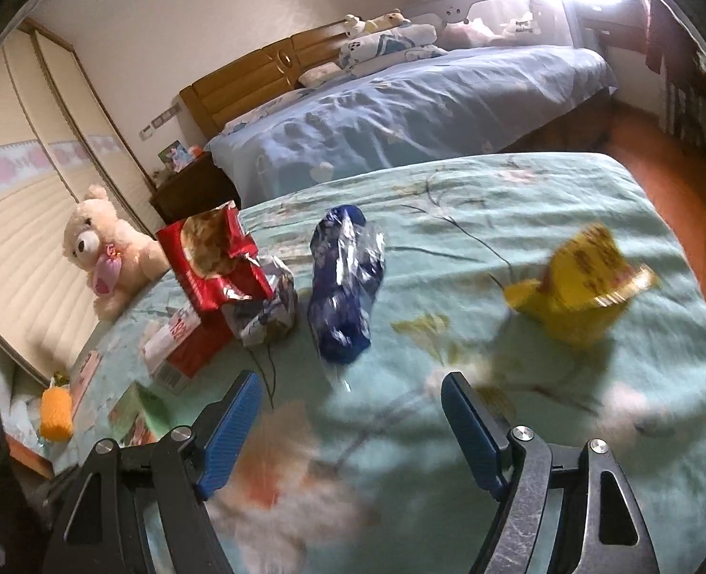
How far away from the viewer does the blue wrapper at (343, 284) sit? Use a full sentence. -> The camera is separated from the blue wrapper at (343, 284) by 150 mm.
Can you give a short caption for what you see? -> Gripper above wrappers in a bedroom
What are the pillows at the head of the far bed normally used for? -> Resting the head while sleeping
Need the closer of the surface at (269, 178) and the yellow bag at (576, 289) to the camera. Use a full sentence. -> The nearer to the camera, of the surface at (269, 178) and the yellow bag at (576, 289), is the yellow bag at (576, 289).
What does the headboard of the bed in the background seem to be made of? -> The headboard seems to be made of wood.
